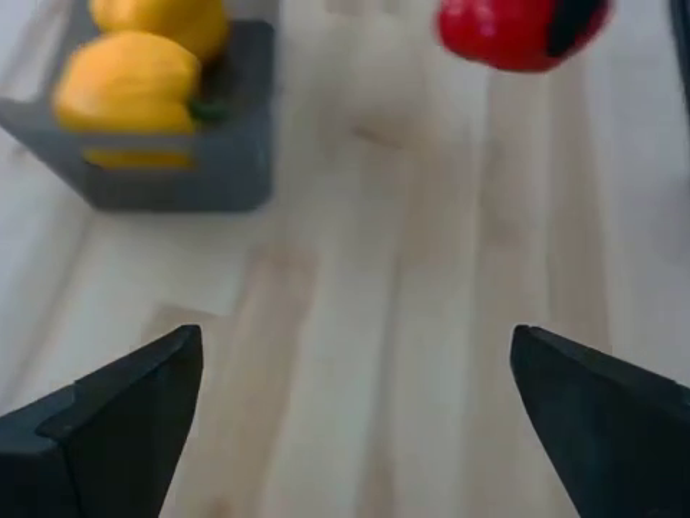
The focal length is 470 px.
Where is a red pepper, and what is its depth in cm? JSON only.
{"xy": [516, 35], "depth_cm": 22.8}
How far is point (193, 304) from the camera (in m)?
0.27
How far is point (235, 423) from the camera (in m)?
0.24
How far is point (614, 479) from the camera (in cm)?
7.5
